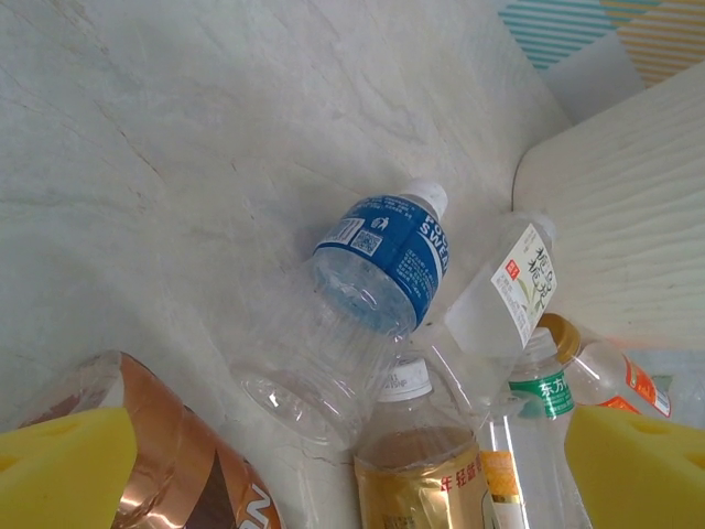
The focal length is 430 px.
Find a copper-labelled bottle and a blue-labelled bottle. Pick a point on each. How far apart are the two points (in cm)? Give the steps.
Copper-labelled bottle: at (166, 456), depth ≈ 12.7 cm
Blue-labelled bottle: at (380, 259), depth ≈ 20.3 cm
Gap in the image plane ≈ 9.1 cm
Depth gap = 20.3 - 12.7 = 7.6 cm
Distance = sqrt(gap in the image plane^2 + depth gap^2) = sqrt(9.1^2 + 7.6^2) = 11.9 cm
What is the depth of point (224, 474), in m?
0.141
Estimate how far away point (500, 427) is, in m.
0.260
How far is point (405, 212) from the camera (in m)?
0.219
